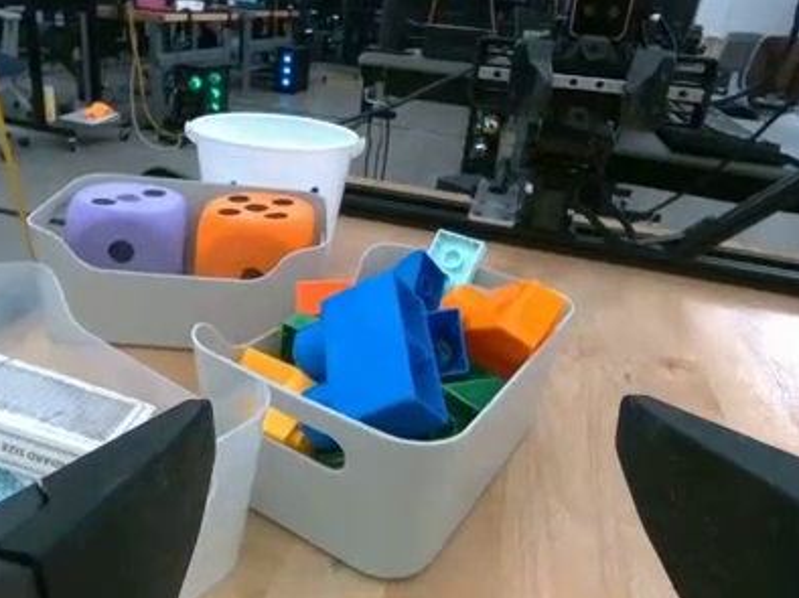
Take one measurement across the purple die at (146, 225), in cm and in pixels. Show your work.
Actual span ≈ 8.5 cm
Opposite edges: (65, 219), (192, 229)
Span in the image = √((192 − 65)² + (229 − 219)²) = 127 px
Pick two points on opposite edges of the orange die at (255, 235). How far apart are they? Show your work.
Actual span ≈ 8.4 cm
Opposite edges: (195, 235), (317, 235)
Span in the image = 317 − 195 = 122 px
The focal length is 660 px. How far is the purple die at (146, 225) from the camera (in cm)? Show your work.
Depth = focal length × actual span / span in the image = 660 × 8.5 / 127 = 44.2 cm
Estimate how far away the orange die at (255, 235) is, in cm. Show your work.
Depth = focal length × actual span / span in the image = 660 × 8.4 / 122 = 45.4 cm
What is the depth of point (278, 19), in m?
4.878
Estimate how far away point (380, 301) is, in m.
0.299
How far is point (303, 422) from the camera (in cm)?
27.5
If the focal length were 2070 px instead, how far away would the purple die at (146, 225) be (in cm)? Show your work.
Depth = focal length × actual span / span in the image = 2070 × 8.5 / 127 = 138.5 cm
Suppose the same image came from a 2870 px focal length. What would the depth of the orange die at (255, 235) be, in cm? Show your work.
Depth = focal length × actual span / span in the image = 2870 × 8.4 / 122 = 197.6 cm
